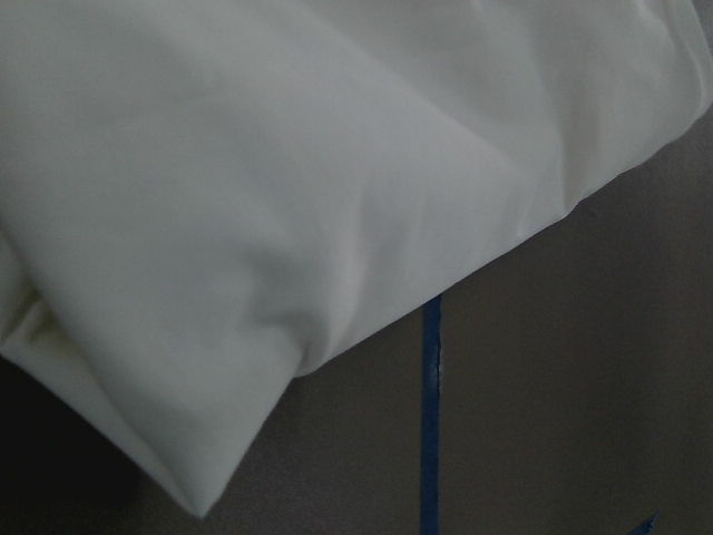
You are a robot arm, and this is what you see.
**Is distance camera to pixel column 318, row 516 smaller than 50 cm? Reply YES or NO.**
YES

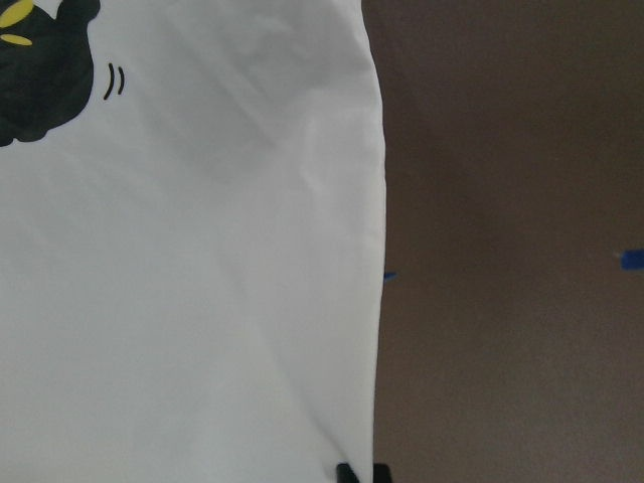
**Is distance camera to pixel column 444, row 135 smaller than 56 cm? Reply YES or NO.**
YES

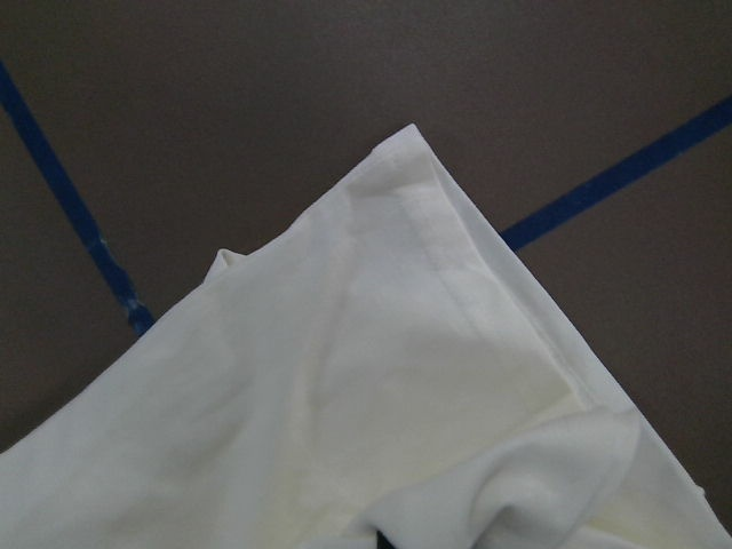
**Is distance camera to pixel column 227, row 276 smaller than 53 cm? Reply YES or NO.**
YES

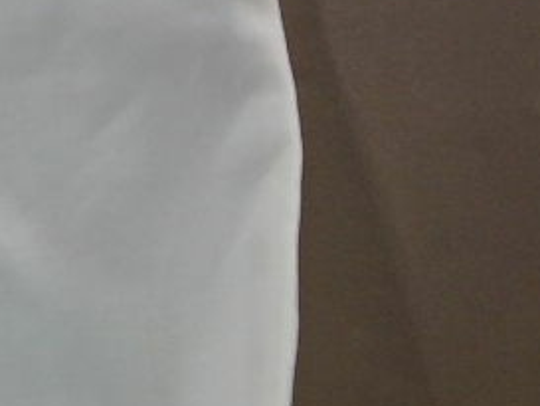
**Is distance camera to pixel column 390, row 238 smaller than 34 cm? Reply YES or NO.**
YES

